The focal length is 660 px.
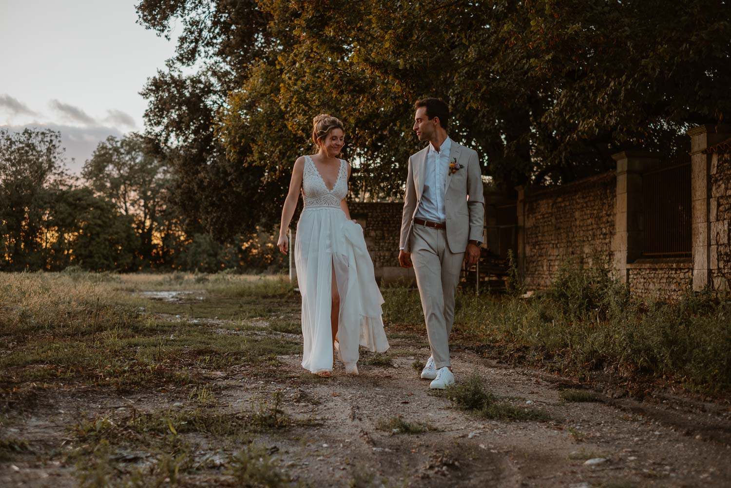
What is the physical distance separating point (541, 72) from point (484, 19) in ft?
4.59

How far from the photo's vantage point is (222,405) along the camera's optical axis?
4371mm

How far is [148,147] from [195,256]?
3065cm

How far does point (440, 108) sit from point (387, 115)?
848cm

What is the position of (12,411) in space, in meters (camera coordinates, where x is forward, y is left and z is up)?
(3.98, 2.11, -1.00)

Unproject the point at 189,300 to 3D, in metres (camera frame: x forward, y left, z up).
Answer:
(16.83, 4.47, -1.44)

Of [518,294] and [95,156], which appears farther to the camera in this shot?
[95,156]

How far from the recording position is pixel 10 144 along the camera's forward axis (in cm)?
4166

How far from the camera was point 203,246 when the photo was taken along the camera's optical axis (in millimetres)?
54188

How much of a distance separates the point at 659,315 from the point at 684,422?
293cm

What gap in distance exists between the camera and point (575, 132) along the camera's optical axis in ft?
38.7

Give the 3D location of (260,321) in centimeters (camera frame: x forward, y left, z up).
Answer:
(1106, 175, -130)

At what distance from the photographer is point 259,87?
16266 mm

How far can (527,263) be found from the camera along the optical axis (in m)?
17.7

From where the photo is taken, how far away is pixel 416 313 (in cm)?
1174

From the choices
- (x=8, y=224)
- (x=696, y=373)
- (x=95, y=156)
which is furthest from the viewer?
(x=95, y=156)

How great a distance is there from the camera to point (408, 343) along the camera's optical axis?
839 cm

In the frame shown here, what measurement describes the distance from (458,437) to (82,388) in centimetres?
279

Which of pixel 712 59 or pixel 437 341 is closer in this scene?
pixel 437 341

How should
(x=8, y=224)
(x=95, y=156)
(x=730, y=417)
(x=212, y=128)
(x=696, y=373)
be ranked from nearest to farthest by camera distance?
(x=730, y=417), (x=696, y=373), (x=212, y=128), (x=8, y=224), (x=95, y=156)

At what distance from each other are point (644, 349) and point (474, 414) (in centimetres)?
247

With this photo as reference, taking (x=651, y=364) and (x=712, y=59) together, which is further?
(x=712, y=59)

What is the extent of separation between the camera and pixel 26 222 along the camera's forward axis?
43.8 meters
